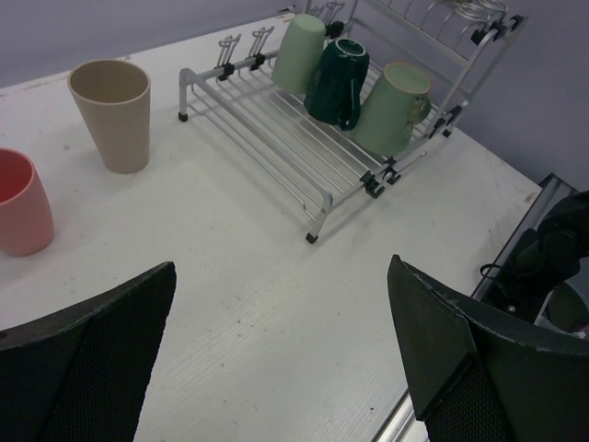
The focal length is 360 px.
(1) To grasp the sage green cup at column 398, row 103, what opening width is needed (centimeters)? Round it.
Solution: 8 centimeters
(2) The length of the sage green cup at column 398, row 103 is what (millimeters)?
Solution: 133 millimeters
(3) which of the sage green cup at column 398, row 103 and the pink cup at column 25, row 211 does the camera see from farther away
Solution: the sage green cup
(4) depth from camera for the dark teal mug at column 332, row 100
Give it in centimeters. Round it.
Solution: 55 centimeters
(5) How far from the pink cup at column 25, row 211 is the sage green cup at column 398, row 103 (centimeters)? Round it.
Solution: 47 centimeters
